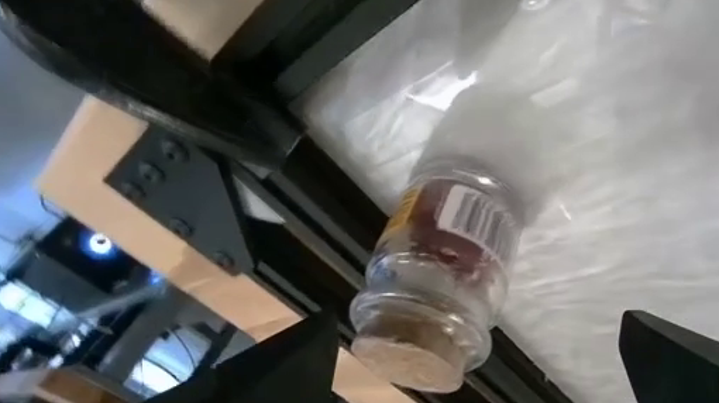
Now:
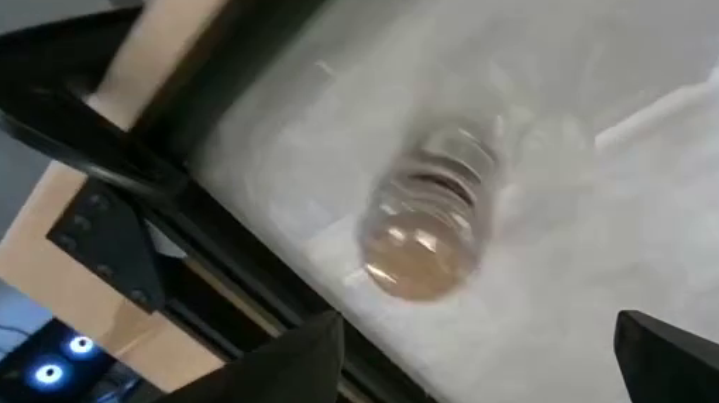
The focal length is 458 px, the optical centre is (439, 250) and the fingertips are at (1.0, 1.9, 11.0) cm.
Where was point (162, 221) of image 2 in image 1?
[257, 183]
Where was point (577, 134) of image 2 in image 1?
out of view
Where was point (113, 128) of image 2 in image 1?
[189, 55]
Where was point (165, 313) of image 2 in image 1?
[251, 276]
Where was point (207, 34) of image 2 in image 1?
out of view
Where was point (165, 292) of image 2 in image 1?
[253, 256]
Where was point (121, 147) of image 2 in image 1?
[203, 86]
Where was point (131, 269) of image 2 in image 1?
[212, 230]
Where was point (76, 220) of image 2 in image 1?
[142, 168]
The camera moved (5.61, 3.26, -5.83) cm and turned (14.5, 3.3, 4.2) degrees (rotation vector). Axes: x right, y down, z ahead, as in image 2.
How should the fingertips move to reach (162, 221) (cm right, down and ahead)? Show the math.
Same point in image 1: (257, 183)
Lens distortion: small
Without the rotation = (257, 183) rotated by (-14.5, -3.3, -4.2) degrees = (226, 314)
Parallax in y = 314 - 221 = 93 px
Pixels from centre = 314 - 250 = 64 px
Depth = (focal length * move down - pixels from centre * move ahead) / parallax = (458 * 3.26 - 64 * (-5.83)) / 93 = (1493.08 - (-373.12)) / 93 = 1866.2 / 93 = 20.1 cm
Right of the camera = (x - centre x) * depth / focal length = (162 - 439) * 20.1 / 458 = -12.2 cm
Down from the camera = (y - centre y) * depth / focal length = (221 - 250) * 20.1 / 458 = -1.3 cm
Offset = (right, down, depth) - fingertips = (-12.2, -1.3, 20.1) - (1.0, 1.9, 11.0) = (-13.2, -3.2, 9.1) cm
Between the fingers? no
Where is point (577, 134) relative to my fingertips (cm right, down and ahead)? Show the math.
Same point in image 1: out of view, so can't triangulate
Depth ≈ 16.7 cm
Right of the camera = (x - centre x) * depth / focal length = (577 - 439) * 16.7 / 458 = 5.0 cm
Down from the camera = (y - centre y) * depth / focal length = (134 - 250) * 16.7 / 458 = -4.2 cm
Offset = (right, down, depth) - fingertips = (5.0, -4.2, 16.7) - (1.0, 1.9, 11.0) = (4.0, -6.1, 5.7) cm
Between the fingers? no
